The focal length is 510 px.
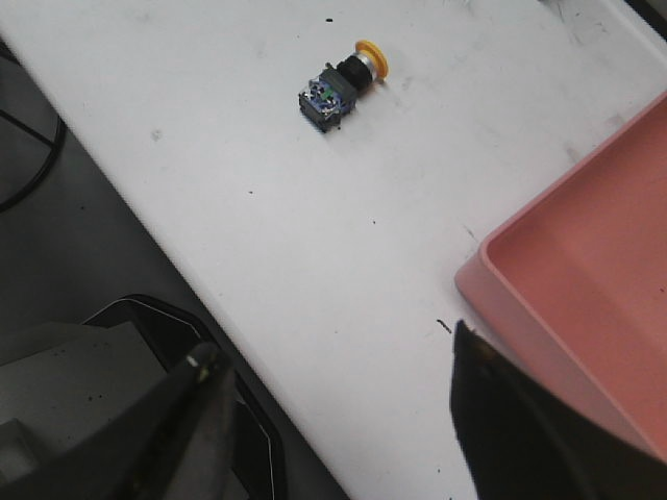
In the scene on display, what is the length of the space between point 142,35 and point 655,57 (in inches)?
18.28

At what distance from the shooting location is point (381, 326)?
40.7 centimetres

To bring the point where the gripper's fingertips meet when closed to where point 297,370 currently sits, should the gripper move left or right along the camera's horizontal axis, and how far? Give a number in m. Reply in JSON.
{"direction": "left", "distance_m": 0.028}

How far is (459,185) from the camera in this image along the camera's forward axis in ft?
1.438

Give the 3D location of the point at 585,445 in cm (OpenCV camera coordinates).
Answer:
(3.5, 2.8, 7.1)

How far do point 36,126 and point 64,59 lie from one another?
2.791 feet

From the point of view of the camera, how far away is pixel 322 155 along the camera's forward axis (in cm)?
44.0

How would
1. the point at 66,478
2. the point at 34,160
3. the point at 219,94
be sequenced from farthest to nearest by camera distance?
the point at 34,160, the point at 219,94, the point at 66,478

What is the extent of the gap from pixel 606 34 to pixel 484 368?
1.621 feet

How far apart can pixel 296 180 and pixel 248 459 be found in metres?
0.662

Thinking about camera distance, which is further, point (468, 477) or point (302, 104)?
point (302, 104)

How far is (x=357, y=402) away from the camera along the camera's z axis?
0.392 metres

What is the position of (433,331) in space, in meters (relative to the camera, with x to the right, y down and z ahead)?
(0.081, 0.075, 0.408)

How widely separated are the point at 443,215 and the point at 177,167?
0.742 ft

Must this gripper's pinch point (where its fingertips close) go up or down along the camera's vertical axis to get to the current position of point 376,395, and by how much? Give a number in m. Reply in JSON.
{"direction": "down", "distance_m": 0.089}

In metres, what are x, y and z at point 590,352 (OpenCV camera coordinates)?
(0.203, 0.089, 0.404)

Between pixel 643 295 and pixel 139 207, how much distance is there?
415mm

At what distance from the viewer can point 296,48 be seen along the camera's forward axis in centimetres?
46.3

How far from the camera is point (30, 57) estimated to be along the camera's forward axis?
0.444 metres

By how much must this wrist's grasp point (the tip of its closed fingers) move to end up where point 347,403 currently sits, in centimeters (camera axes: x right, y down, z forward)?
(1.0, 9.4, 27.5)

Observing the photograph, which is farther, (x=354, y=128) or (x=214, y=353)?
(x=354, y=128)

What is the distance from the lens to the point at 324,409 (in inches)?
15.33

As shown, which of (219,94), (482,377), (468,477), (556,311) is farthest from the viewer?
(219,94)

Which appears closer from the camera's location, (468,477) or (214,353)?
(214,353)

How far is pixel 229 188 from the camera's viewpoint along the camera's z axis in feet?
1.404

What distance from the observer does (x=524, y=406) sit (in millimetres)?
82

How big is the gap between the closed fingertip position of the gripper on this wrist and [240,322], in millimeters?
297
